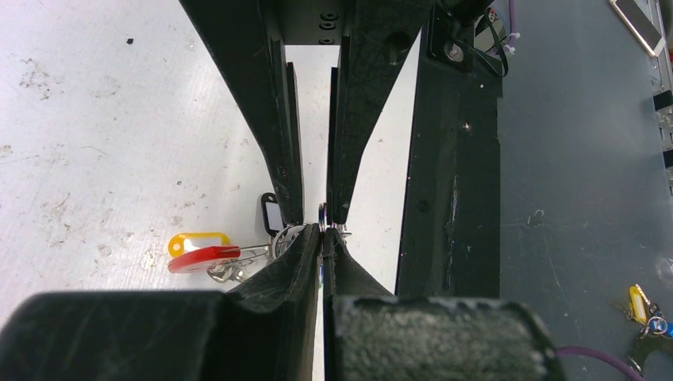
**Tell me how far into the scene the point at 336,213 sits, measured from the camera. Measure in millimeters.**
141

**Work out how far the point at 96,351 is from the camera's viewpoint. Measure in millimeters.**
30

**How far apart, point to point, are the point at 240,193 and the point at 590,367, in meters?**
0.465

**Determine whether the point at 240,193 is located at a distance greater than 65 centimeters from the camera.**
No.

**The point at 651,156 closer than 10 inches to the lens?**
No.

